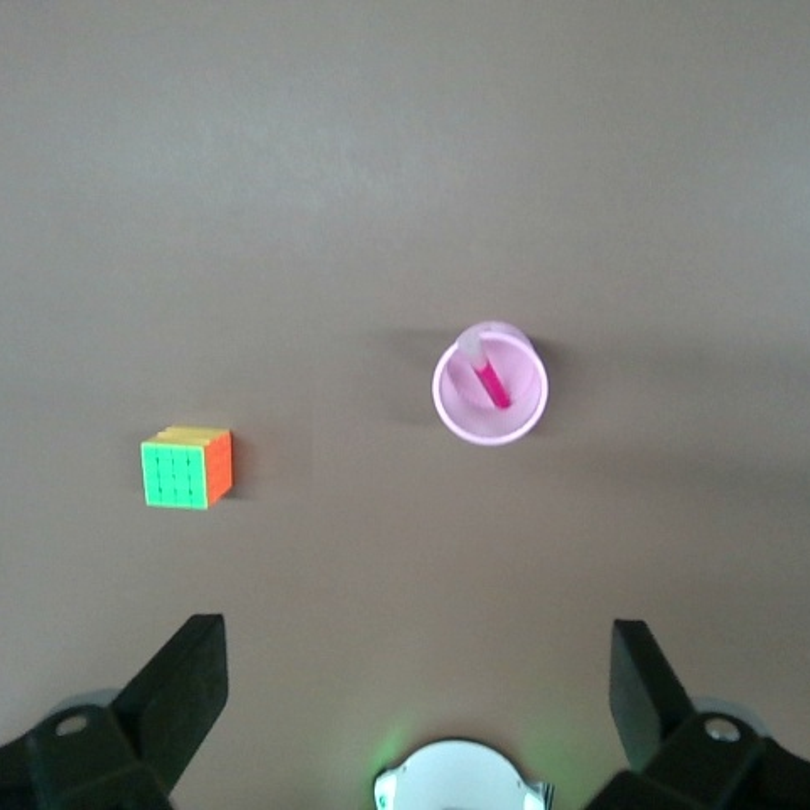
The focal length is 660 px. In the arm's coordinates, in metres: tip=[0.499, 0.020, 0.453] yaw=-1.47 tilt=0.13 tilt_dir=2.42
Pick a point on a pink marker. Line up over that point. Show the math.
Pink marker: pixel (468, 341)
Going straight down, the gripper lands at: (495, 396)
Gap right in the picture ≈ -0.017 m
Gap up in the picture ≈ 0.054 m
Picture right, in the arm's axes = (cos(yaw), sin(yaw)) = (cos(-1.47), sin(-1.47)) = (0.101, -0.995)
Picture up, in the arm's axes = (-sin(yaw), cos(yaw)) = (0.995, 0.101)
Move = gap right × picture right + gap up × picture up = -0.017 × (0.101, -0.995) + 0.054 × (0.995, 0.101) = (0.052, 0.022) m
New position = tip + move = (0.499, 0.020) + (0.052, 0.022) = (0.551, 0.042) m
Distance to move = √(0.052² + 0.022²) = 0.056 m
Lined up to begin with (within 0.02 m)? 0.056 ≥ 0.02, so no
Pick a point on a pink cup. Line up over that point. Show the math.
Pink cup: pixel (468, 412)
Going straight down, the gripper lands at: (495, 396)
Gap right in the picture ≈ -0.023 m
Gap up in the picture ≈ -0.014 m
Picture right, in the arm's axes = (cos(yaw), sin(yaw)) = (cos(-1.47), sin(-1.47)) = (0.101, -0.995)
Picture up, in the arm's axes = (-sin(yaw), cos(yaw)) = (0.995, 0.101)
Move = gap right × picture right + gap up × picture up = -0.023 × (0.101, -0.995) + (-0.014) × (0.995, 0.101) = (-0.016, 0.021) m
New position = tip + move = (0.499, 0.020) + (-0.016, 0.021) = (0.483, 0.041) m
Distance to move = √((-0.016)² + 0.021²) = 0.026 m
Lined up to begin with (within 0.02 m)? 0.026 ≥ 0.02, so no
